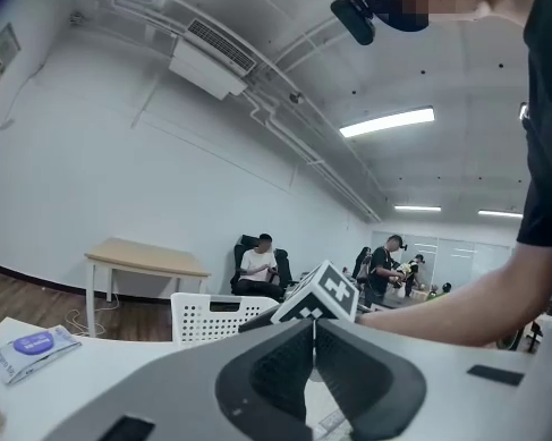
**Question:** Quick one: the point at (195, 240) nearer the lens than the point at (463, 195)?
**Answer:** yes

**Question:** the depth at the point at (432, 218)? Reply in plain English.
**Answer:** Somewhere near 3.89 m.

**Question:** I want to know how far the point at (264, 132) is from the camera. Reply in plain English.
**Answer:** Maybe 2.89 m.

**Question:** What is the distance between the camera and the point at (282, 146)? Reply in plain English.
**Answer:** Around 3.16 m.

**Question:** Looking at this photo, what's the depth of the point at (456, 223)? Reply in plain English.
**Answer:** The camera is 3.26 m from the point at (456, 223).

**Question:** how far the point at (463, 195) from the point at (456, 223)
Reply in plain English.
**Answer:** Looks like 0.95 m.

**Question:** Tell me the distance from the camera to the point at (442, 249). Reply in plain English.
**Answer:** It's 3.40 m away.

